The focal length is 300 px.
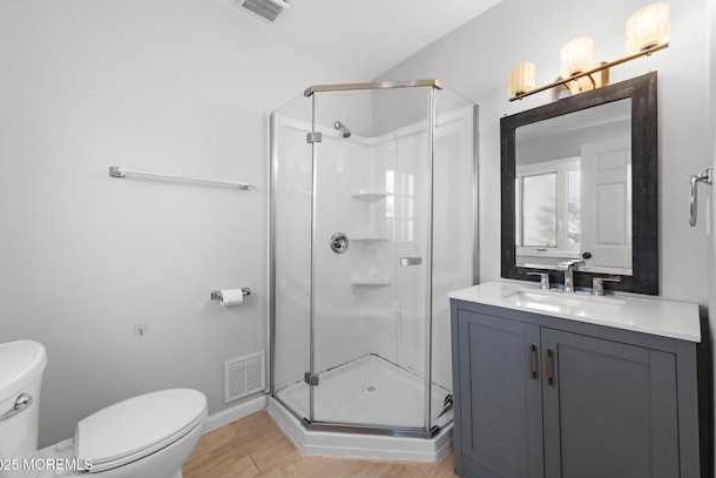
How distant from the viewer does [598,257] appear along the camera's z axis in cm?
148

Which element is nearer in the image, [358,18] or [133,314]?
[133,314]

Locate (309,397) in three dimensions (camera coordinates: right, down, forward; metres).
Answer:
(-0.29, 0.95, 1.83)

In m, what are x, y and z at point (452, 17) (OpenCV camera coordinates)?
(0.60, -1.42, 1.95)

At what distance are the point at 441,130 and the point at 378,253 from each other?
2.76ft

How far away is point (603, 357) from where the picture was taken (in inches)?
42.5

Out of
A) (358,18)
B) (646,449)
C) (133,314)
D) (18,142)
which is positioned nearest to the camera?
(646,449)

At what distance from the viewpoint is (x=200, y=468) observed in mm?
1536

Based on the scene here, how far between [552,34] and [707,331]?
5.01 feet

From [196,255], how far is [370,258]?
1078 mm

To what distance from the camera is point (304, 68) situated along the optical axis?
89.5 inches

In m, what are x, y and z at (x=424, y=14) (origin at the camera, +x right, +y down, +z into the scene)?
(0.42, -1.42, 1.92)

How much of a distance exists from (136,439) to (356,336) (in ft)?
4.25

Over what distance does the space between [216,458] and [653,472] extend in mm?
1843

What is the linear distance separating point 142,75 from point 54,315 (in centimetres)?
128

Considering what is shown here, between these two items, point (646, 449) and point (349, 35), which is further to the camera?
point (349, 35)

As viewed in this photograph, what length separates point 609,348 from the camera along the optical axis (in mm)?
1066

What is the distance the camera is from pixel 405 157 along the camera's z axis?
1.88 meters

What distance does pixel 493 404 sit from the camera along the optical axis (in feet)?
4.49

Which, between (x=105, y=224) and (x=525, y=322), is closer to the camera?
(x=525, y=322)

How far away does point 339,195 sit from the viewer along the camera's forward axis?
1948 mm

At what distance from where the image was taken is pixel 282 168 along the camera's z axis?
6.63 feet

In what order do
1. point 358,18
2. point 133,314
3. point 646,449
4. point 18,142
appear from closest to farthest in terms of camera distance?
1. point 646,449
2. point 18,142
3. point 133,314
4. point 358,18
